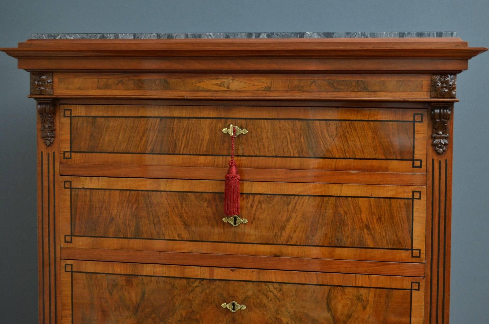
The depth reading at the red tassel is 118 centimetres.
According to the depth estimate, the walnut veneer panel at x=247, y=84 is 119 centimetres from the camera.
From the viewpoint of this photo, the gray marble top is 123 centimetres away.
